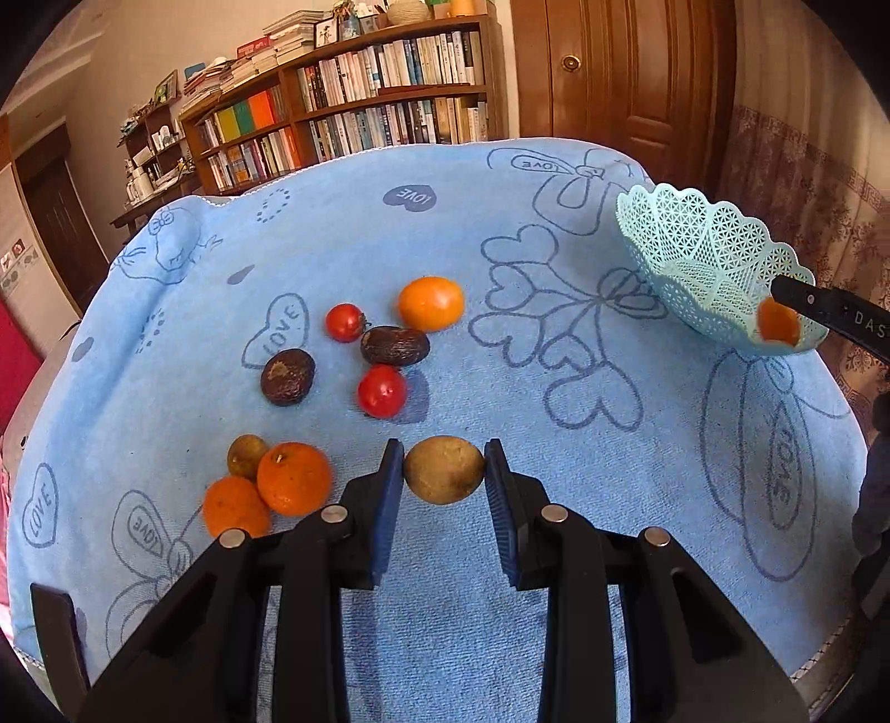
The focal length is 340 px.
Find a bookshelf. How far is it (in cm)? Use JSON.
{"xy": [298, 121], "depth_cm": 104.8}
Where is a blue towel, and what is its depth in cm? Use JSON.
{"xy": [641, 422], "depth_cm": 17.0}
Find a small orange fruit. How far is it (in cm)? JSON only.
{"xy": [295, 478], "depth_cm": 14.3}
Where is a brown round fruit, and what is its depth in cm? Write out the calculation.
Pixel: (443, 468)
Edges: (444, 435), (444, 504)
Span in the image = 504 - 435 = 69 px
Real span ~ 2.4 cm
Depth = focal length * real span / span in the image = 340 * 2.4 / 69 = 11.8 cm
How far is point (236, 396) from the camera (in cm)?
20.9
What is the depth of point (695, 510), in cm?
13.2
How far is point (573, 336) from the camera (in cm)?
21.5
